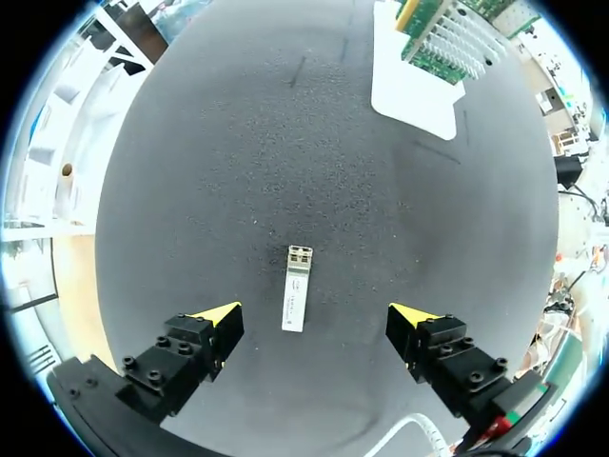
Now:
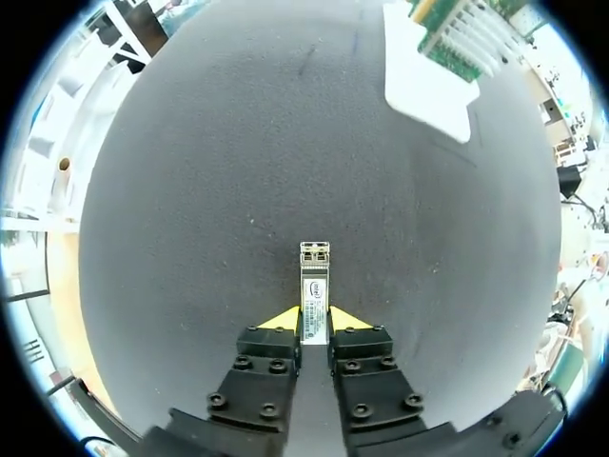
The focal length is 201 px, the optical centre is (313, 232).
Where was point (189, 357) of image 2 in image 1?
hidden
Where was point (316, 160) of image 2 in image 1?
[307, 167]
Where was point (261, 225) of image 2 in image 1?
[262, 224]
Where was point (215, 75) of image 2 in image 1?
[213, 88]
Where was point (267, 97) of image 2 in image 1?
[262, 109]
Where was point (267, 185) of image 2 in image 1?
[265, 191]
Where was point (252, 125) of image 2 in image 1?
[250, 136]
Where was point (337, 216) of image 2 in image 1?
[326, 216]
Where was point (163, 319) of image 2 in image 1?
[176, 311]
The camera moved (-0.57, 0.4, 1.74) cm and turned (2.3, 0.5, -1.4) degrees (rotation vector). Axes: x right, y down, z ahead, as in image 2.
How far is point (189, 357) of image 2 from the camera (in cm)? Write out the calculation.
Same point in image 1: hidden, so can't triangulate
Depth ≈ 9.9 cm
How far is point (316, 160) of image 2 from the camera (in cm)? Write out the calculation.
Same point in image 1: (307, 167)
Lens distortion: small
With the camera's turn undone = (307, 167) rotated by (-2.3, -0.5, 1.4) degrees = (307, 176)
Parallax in y = 176 − 160 = 16 px
Pixels from centre = 176 − 232 = -56 px
Depth = (focal length × move down − pixels from centre × move ahead) ÷ parallax = (201 × 0.4 − (-56) × 1.74) ÷ 16 = (80.4 − (-97.44)) ÷ 16 = 177.84 ÷ 16 = 11.1 cm
